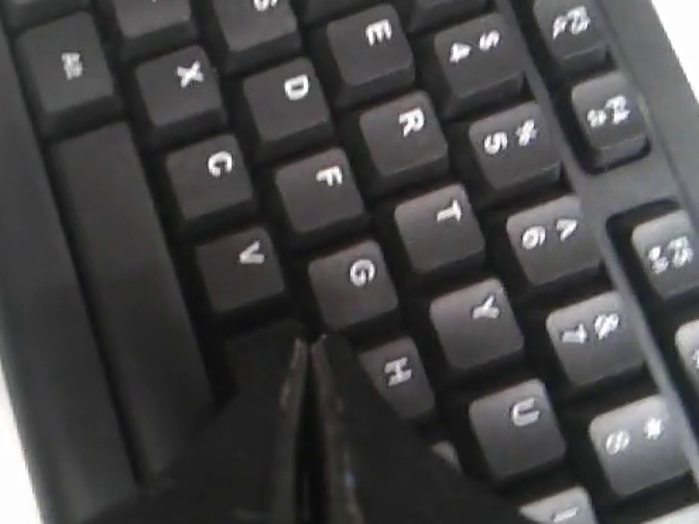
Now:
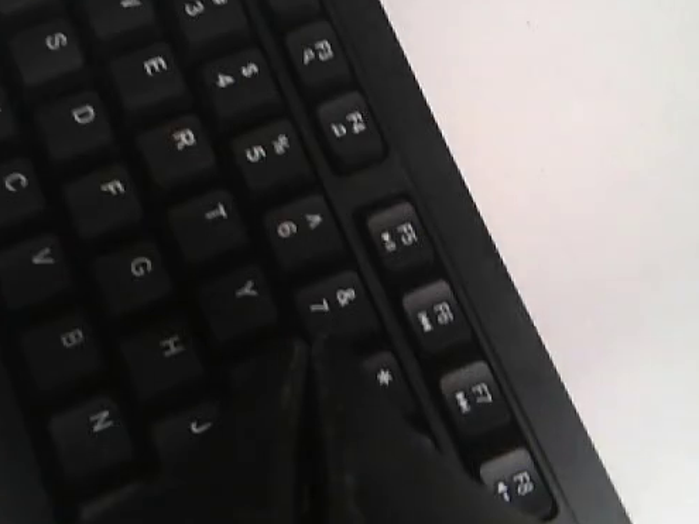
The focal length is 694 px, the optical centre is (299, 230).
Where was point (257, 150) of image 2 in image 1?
[498, 139]
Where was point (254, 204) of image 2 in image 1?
[493, 203]
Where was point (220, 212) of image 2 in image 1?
[455, 212]
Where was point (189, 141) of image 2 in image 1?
[418, 125]
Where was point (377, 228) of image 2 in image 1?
[644, 241]
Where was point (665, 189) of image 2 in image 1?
out of view
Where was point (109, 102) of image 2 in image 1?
[324, 73]
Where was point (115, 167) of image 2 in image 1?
[331, 152]
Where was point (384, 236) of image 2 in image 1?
[654, 252]
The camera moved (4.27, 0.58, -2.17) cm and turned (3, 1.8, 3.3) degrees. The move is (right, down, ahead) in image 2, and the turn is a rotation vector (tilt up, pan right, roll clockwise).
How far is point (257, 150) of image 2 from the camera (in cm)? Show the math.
Same point in image 1: (498, 139)
Lens distortion: small
Corrected for the turn = (498, 139) rotated by (-3, -1.8, -3.3) degrees = (469, 166)
Parallax in x = 469 - 257 = 212 px
Pixels from centre = 469 - 299 = 170 px
Depth = (focal length * move right - pixels from centre * move ahead) / parallax = (694 * 4.27 - 170 * (-2.17)) / 212 = (2963.38 - (-368.9)) / 212 = 3332.28 / 212 = 15.7 cm
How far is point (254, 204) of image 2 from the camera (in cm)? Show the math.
Same point in image 1: (493, 203)
Lens distortion: small
Corrected for the turn = (493, 203) rotated by (-3, -1.8, -3.3) degrees = (469, 229)
Parallax in x = 469 - 254 = 215 px
Pixels from centre = 469 - 299 = 170 px
Depth = (focal length * move right - pixels from centre * move ahead) / parallax = (694 * 4.27 - 170 * (-2.17)) / 215 = (2963.38 - (-368.9)) / 215 = 3332.28 / 215 = 15.5 cm
